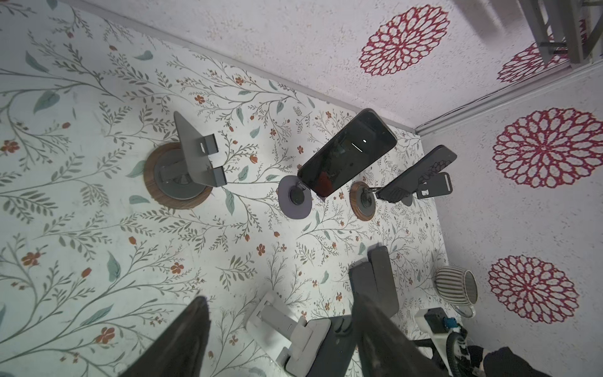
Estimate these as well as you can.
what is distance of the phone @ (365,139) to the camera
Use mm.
Roughly 301 mm.
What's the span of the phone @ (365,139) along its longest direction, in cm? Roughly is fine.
Around 15 cm, longest side.
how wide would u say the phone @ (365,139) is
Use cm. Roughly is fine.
About 7 cm.
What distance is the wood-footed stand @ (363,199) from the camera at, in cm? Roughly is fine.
52 cm.
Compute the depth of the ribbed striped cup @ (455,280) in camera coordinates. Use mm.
Looks like 591 mm.
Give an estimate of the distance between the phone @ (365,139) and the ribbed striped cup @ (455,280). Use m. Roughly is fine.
Approximately 0.56 m.
